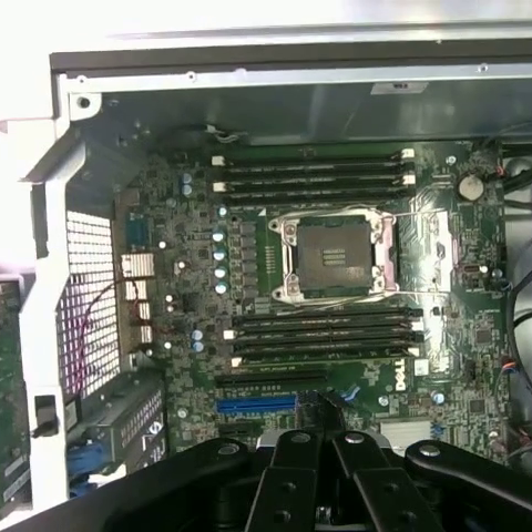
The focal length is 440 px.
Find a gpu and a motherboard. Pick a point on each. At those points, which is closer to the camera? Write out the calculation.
Gpu: pixel (0, 387), depth ≈ 30.1 cm
Motherboard: pixel (323, 278), depth ≈ 35.2 cm
Comparison: 30.1 < 35.2
Closer: gpu
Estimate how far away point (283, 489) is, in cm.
8.2
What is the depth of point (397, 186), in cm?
35.0
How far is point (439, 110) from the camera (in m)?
0.284
